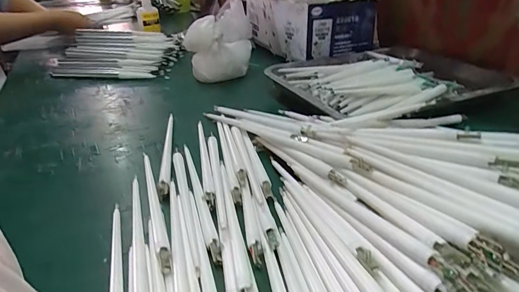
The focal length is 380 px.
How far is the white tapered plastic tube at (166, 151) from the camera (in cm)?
45.3
